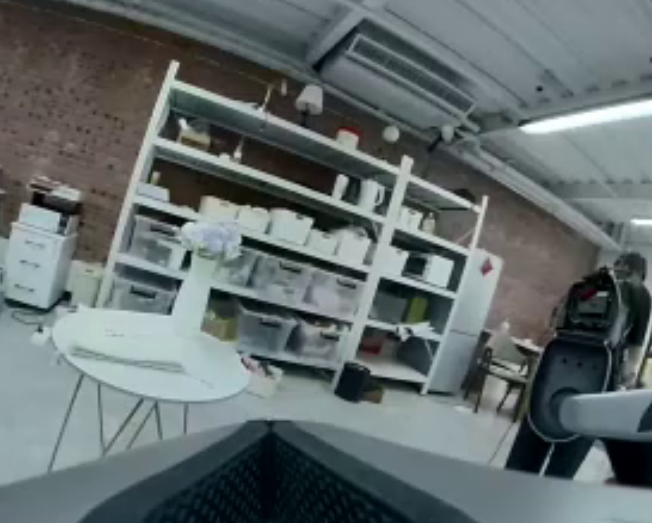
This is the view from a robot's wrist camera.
Input: Find the depth of the table located at (187, 385). Measure in meters.
Output: 0.69 m
Input: Which object lies further away from the lens, the surface at (505, 197) or the surface at (426, 297)?
Output: the surface at (505, 197)
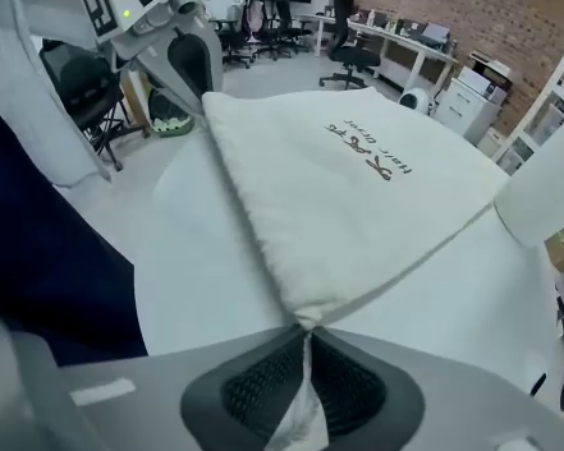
Input: Find the depth of the surface at (377, 129). Measure in meters.
Output: 0.20 m
Input: Which object lies further away from the lens, the bag located at (347, 196) or the surface at (375, 142)?
Output: the surface at (375, 142)
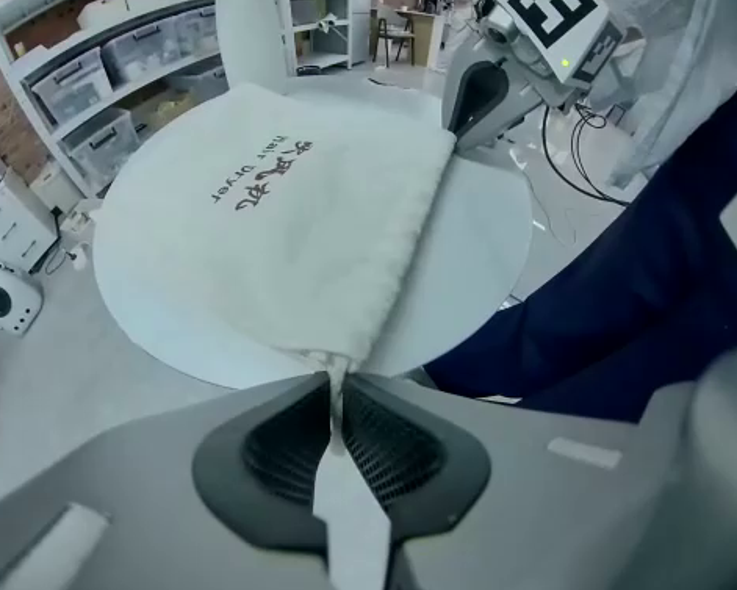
Input: Find the depth of the surface at (169, 315). Measure in meters.
Output: 0.12 m
Input: Which object lies further away from the lens, the surface at (337, 307) or the surface at (230, 135)?
Output: the surface at (230, 135)
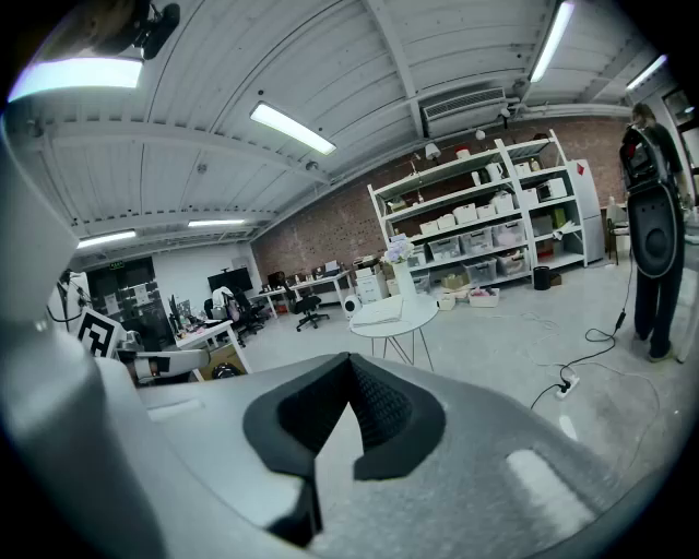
Input: Find the depth of the table located at (395, 318). Measure in meters.
Output: 0.75 m
Input: Which object lies further away from the lens, the surface at (217, 176) or the surface at (265, 236)?
Output: the surface at (265, 236)
